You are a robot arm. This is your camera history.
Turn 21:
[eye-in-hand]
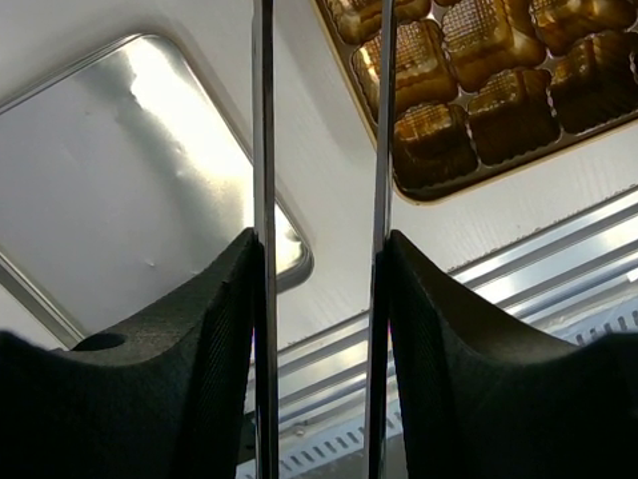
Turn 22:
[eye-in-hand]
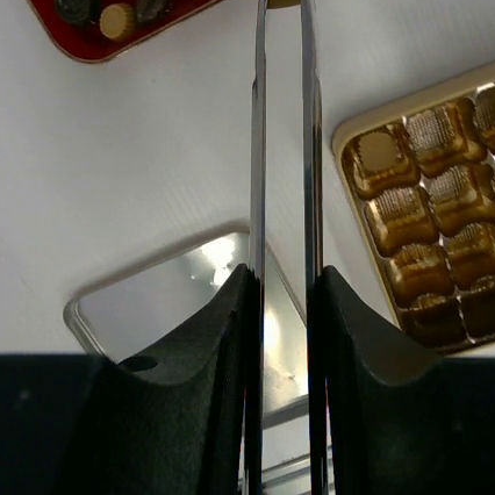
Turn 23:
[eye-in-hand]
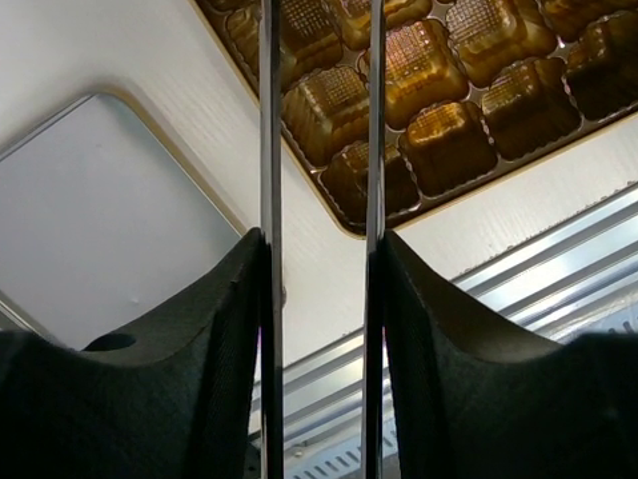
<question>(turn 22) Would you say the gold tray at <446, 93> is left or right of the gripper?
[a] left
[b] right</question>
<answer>[b]</answer>
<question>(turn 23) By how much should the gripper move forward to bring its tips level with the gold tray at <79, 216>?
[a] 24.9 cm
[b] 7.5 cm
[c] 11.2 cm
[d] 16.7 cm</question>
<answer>[c]</answer>
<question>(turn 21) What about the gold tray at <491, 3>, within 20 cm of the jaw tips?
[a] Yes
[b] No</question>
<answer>[a]</answer>
